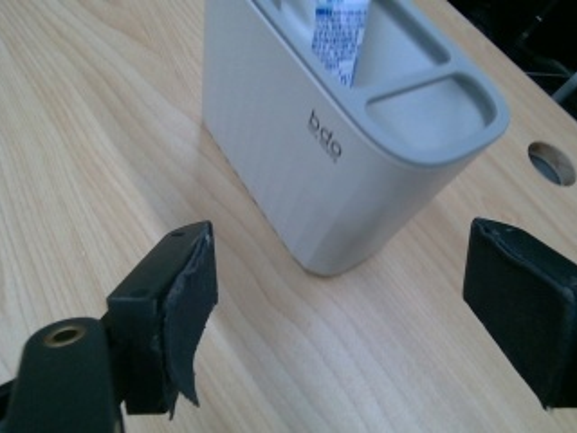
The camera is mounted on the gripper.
<question>Report the depth value at the tube at (339, 35). [millimeters]</question>
<answer>174 millimeters</answer>
<question>Report the depth value at the holder at (325, 154). [millimeters]</question>
<answer>156 millimeters</answer>
<question>Report the depth value at the spot at (390, 206). [millimeters]</question>
<answer>157 millimeters</answer>
<question>Report the depth value at the spot at (570, 383). [millimeters]</question>
<answer>66 millimeters</answer>
<question>Report the depth value at the spot at (291, 231). [millimeters]</question>
<answer>212 millimeters</answer>
